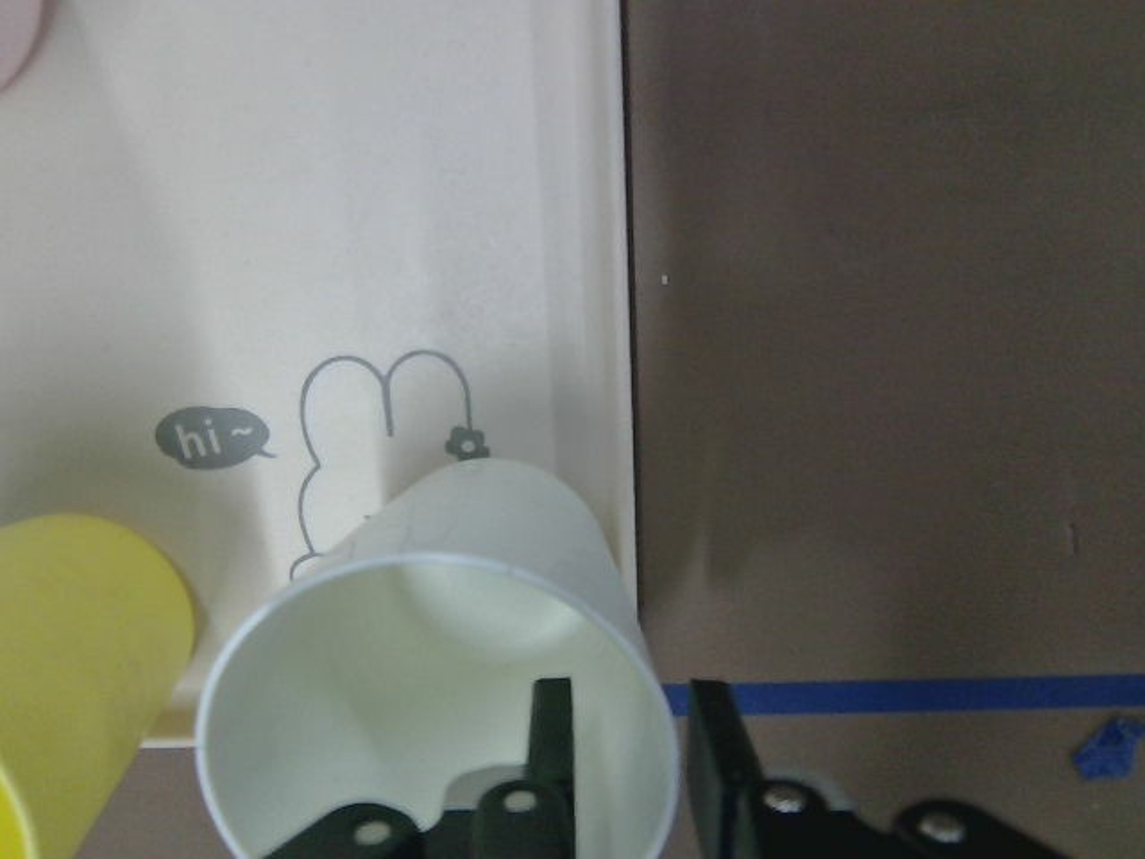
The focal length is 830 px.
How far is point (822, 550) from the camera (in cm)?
21.2
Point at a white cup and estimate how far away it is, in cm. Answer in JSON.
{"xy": [380, 684], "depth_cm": 18.9}
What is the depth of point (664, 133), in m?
0.186
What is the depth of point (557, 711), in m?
0.137
